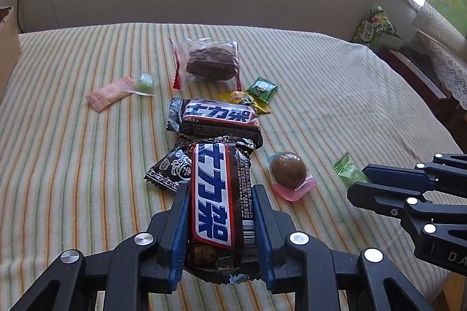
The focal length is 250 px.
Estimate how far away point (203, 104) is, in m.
0.194
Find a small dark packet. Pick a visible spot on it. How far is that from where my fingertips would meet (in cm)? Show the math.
Where the fingertips would meet: at (221, 193), depth ~ 13.1 cm
Small dark packet: at (197, 117), depth ~ 18.5 cm
Ahead = object depth - fingertip depth = 18.5 - 13.1 = 5.4 cm
Right of the fingertips ~ -1.7 cm
Down from the fingertips ~ -4.3 cm
Straight-line distance = sqrt(ahead**2 + right**2 + down**2) = sqrt(5.4**2 + (-1.7)**2 + (-4.3)**2) = 7.1 cm
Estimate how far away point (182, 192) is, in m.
0.110
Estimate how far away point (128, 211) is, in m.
0.138
